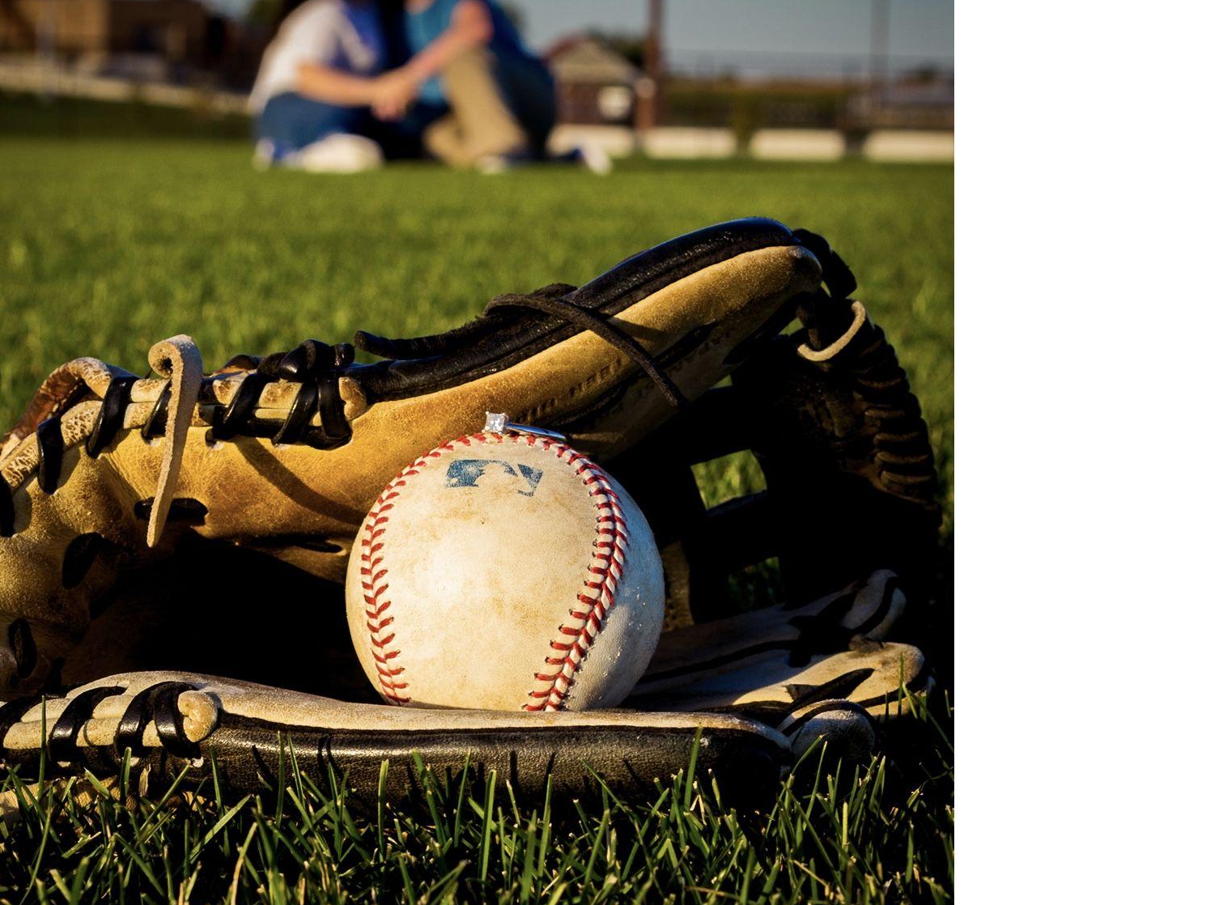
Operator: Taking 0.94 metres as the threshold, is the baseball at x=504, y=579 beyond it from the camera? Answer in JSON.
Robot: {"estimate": false}
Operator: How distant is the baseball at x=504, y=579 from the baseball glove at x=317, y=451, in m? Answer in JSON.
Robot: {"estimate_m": 0.06}
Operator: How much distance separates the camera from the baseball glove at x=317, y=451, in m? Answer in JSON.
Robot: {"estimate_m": 0.61}
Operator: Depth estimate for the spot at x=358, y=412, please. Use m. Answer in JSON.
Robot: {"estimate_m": 0.61}
